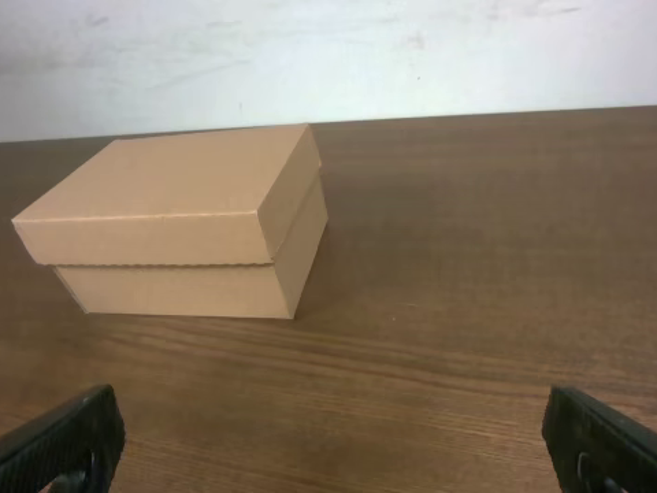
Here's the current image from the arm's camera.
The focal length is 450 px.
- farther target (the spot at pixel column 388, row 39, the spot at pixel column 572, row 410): The spot at pixel column 388, row 39
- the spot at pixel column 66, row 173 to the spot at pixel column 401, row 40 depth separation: 11.3 cm
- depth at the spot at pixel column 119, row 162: 38.3 cm
